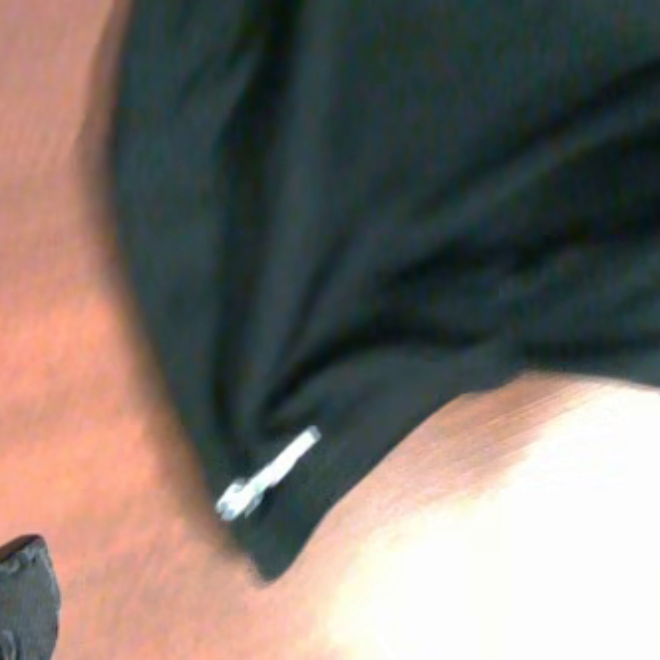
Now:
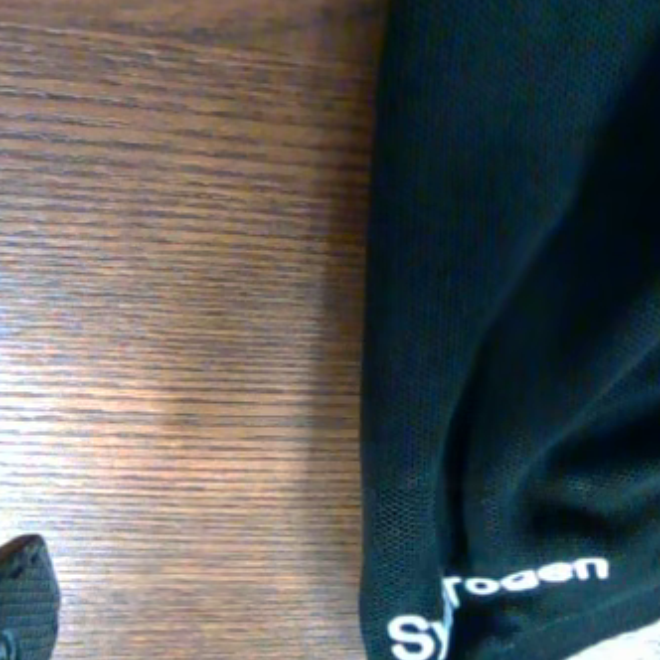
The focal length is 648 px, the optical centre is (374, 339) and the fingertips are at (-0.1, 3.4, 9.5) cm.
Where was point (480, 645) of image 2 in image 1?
[273, 503]
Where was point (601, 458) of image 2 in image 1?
[285, 396]
